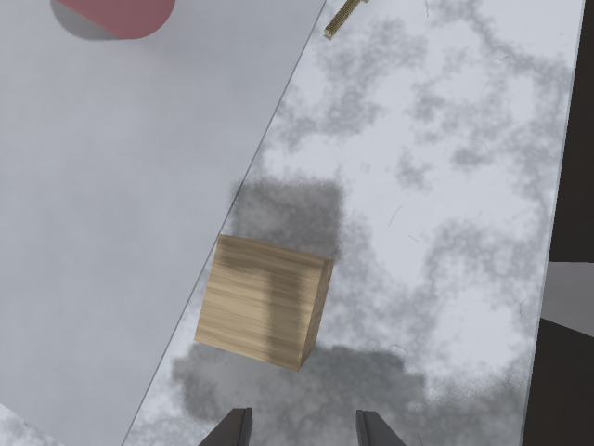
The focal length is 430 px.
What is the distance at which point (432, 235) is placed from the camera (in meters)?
0.220

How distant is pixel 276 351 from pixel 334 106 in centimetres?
13.3

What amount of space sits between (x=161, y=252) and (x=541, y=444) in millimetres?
849

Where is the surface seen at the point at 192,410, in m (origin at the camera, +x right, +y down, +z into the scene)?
(-0.057, 0.103, 0.236)

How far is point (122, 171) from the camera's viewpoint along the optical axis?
0.252 metres

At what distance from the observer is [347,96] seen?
9.20 inches

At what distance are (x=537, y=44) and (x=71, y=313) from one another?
29.4 centimetres

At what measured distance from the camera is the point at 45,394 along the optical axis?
250 millimetres

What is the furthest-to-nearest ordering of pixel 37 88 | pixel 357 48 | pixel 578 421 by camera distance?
pixel 578 421
pixel 37 88
pixel 357 48

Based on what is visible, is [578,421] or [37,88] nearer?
[37,88]

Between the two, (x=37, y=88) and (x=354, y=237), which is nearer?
(x=354, y=237)

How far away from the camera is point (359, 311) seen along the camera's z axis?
22.4 centimetres

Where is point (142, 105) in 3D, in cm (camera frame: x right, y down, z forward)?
(-9.1, -6.9, 25.3)

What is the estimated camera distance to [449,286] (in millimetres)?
216

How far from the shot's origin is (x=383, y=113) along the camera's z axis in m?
0.229

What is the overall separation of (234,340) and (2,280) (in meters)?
0.171

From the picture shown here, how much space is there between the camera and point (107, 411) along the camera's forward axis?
242mm
